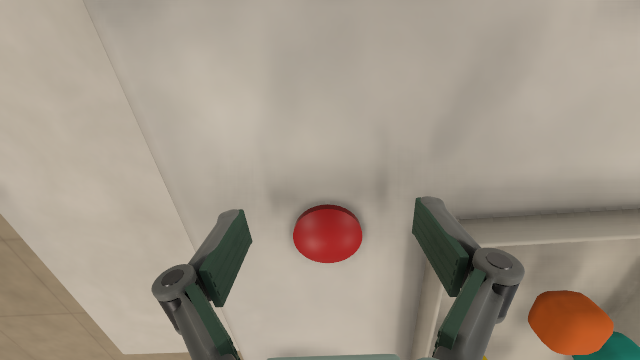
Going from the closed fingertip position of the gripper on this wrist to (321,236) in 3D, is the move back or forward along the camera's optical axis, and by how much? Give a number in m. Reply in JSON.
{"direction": "forward", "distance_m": 0.029}

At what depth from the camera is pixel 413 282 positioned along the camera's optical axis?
200mm

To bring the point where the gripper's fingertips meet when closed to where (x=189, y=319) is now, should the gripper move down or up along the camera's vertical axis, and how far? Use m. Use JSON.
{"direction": "down", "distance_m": 0.025}

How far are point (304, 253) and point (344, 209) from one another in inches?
1.88

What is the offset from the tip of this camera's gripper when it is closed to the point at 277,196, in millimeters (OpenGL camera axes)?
(-36, 12, -28)

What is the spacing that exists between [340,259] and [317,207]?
49 millimetres

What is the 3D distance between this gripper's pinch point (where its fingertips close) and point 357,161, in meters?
0.043

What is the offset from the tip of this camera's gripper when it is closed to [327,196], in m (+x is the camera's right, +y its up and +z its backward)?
(0.000, 0.012, -0.027)

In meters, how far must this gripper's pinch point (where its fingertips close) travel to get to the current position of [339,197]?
0.031

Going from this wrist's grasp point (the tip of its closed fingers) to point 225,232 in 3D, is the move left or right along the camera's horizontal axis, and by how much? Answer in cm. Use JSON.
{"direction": "left", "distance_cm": 5.2}

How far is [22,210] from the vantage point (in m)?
1.027

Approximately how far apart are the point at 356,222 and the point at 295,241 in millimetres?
48

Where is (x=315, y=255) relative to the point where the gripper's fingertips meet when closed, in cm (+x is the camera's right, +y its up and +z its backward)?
(-0.9, -3.4, -4.0)

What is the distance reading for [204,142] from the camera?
0.145 metres

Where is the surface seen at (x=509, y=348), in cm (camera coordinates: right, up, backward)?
(19.8, -17.6, -23.8)

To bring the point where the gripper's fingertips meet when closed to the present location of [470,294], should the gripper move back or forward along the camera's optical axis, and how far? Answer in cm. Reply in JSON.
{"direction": "back", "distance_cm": 6.1}

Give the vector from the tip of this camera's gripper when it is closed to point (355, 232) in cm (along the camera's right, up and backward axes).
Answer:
(2.0, -1.5, -3.1)

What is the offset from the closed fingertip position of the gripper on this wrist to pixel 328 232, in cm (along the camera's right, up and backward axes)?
(0.1, -1.4, -2.8)

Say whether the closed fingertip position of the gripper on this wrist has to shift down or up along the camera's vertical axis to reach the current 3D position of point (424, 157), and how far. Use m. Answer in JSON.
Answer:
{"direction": "up", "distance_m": 0.038}

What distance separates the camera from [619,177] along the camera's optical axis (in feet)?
0.497
